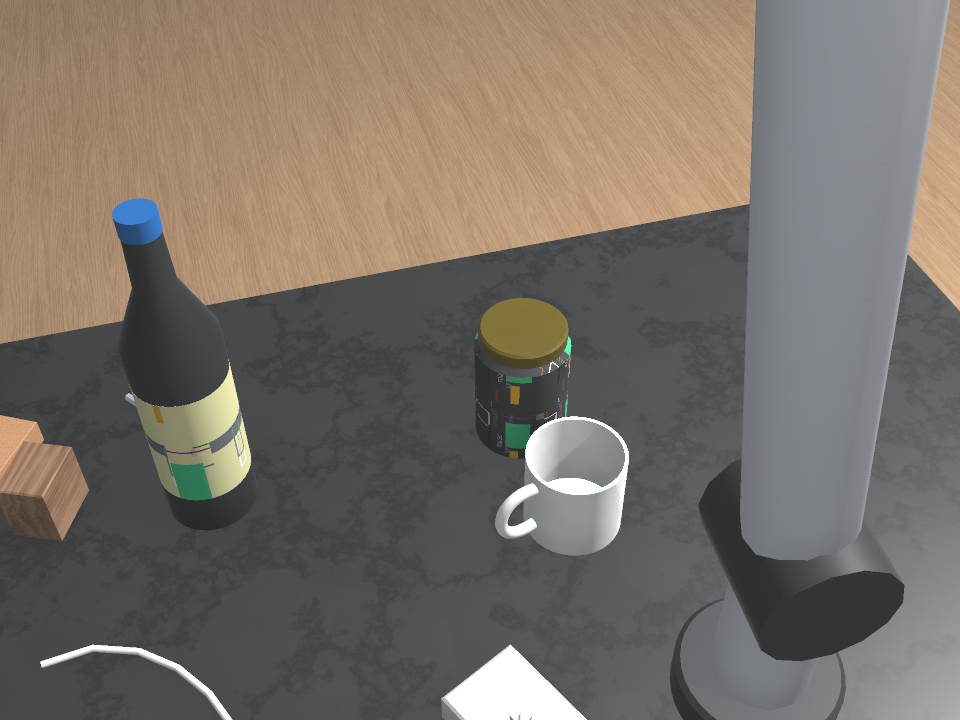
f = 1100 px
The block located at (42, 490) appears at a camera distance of 878 millimetres.
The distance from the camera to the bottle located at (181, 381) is 802 millimetres.
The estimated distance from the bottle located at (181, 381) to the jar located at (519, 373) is 268 millimetres.
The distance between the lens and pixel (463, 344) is 1082 millimetres.
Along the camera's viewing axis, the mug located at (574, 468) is 945 millimetres out.
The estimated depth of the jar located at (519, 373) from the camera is 898 millimetres.
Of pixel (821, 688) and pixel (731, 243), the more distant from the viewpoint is pixel (731, 243).
